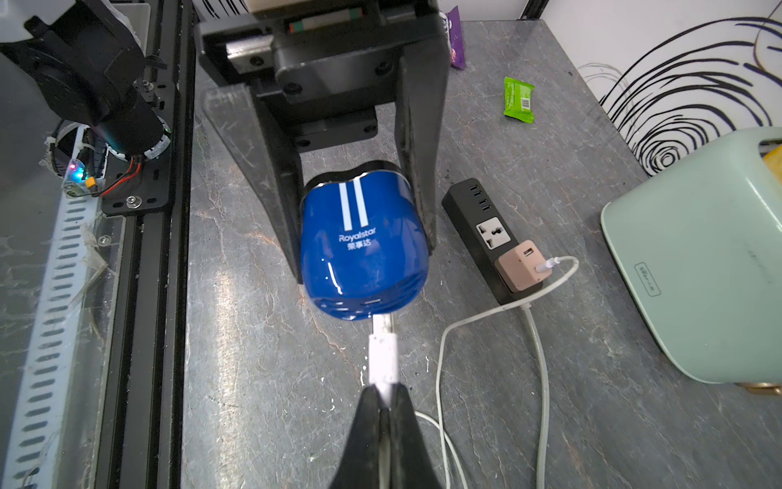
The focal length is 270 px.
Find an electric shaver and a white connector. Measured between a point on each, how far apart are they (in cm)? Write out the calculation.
Electric shaver: pixel (360, 219), depth ≈ 10.8 cm
White connector: pixel (383, 360), depth ≈ 9.1 cm
Gap in the image plane ≈ 4.6 cm
Depth gap = 10.8 - 9.1 = 1.7 cm
Distance = √(gap in the image plane² + depth gap²) = √(4.6² + 1.7²) = 4.9 cm
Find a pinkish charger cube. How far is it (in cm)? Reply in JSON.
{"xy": [523, 265], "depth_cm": 28.3}
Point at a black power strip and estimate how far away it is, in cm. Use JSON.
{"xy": [479, 219], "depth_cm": 35.0}
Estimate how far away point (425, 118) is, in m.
0.112
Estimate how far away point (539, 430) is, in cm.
29.4
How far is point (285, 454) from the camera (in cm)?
25.9
